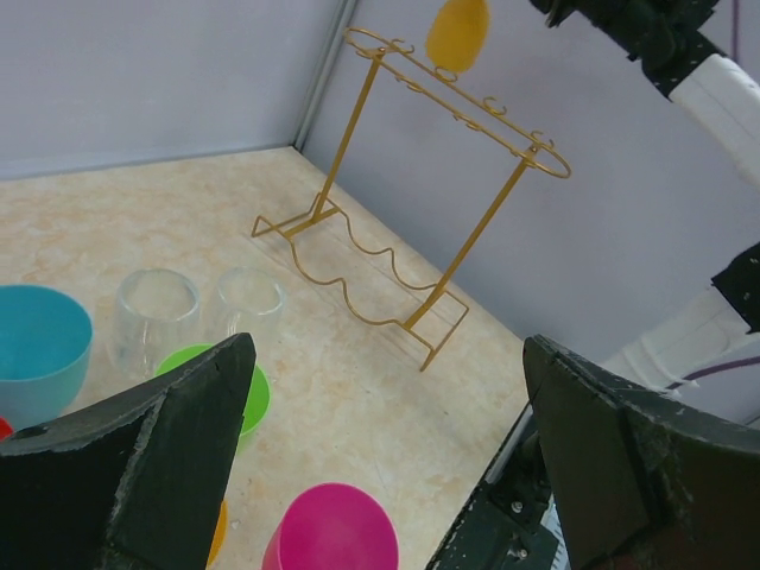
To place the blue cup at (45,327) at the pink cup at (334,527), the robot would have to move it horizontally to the right in the image.
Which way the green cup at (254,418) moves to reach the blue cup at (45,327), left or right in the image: left.
